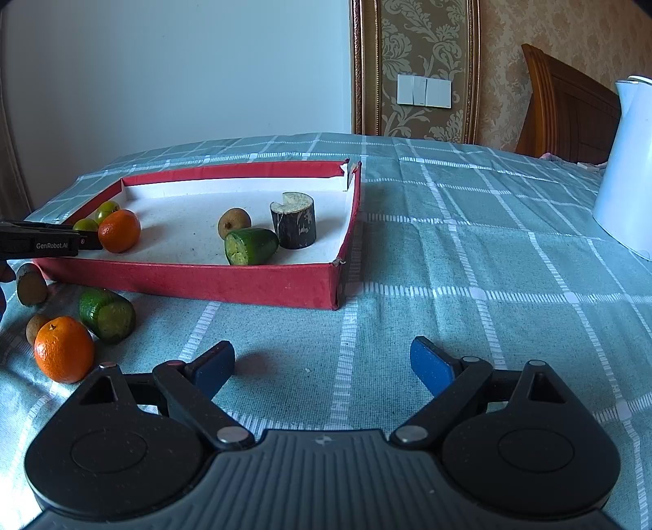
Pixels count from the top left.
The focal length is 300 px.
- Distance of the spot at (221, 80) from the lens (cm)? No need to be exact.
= 72
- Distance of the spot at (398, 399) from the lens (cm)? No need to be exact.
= 14
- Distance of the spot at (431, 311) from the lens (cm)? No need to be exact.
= 18
